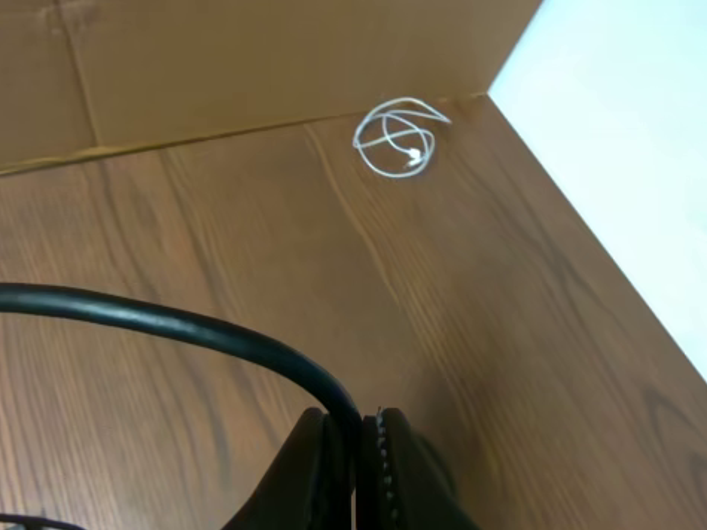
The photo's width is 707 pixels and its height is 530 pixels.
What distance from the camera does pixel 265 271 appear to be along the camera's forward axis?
0.54 metres

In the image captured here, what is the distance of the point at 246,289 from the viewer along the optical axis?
1.730 feet

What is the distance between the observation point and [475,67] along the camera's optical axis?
0.75 metres

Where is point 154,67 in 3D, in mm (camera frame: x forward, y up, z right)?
(503, 206, -208)

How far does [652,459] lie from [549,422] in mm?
133

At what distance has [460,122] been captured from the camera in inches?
30.00

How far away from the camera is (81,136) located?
53.2cm

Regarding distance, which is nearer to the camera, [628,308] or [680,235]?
[680,235]

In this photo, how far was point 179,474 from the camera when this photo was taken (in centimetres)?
42.3

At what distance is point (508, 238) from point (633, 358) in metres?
0.22

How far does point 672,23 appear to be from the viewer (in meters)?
0.56

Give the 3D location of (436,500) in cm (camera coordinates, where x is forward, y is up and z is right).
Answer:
(6.1, -3.0, 1.1)

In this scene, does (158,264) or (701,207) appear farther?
(701,207)

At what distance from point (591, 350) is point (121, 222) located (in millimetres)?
580

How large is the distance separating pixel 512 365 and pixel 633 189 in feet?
0.99

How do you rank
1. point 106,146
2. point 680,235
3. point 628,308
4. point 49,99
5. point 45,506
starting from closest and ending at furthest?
point 45,506
point 49,99
point 106,146
point 680,235
point 628,308

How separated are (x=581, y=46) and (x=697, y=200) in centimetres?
25.6

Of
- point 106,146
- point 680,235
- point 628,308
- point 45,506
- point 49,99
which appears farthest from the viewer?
point 628,308

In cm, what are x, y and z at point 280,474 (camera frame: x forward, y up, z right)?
(6.7, -2.9, -1.0)

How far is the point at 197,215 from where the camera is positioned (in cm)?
55.8

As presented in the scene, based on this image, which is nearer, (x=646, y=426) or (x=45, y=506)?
(x=45, y=506)

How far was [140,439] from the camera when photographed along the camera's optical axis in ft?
1.41

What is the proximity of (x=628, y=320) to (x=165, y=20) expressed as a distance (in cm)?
65.9
